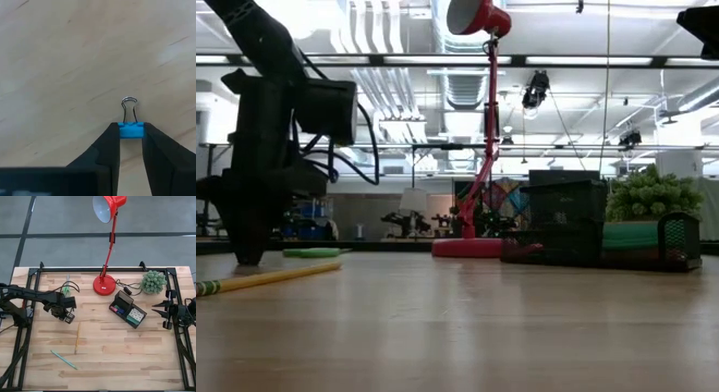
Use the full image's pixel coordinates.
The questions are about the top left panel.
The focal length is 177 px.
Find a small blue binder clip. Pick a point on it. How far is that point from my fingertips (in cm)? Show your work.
Where the fingertips would meet: pixel (130, 130), depth ≈ 11.0 cm
Small blue binder clip: pixel (131, 130), depth ≈ 10.1 cm
Forward = object depth - fingertip depth = 10.1 - 11.0 = -0.9 cm
Right of the fingertips ≈ 0.0 cm
Down from the fingertips ≈ -0.2 cm
Total distance = sqrt(forward^2 + right^2 + down^2) = sqrt((-0.9)^2 + 0.0^2 + (-0.2)^2) = 0.9 cm
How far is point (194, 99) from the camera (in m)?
0.103
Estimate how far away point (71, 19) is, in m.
0.086
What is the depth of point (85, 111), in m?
0.106
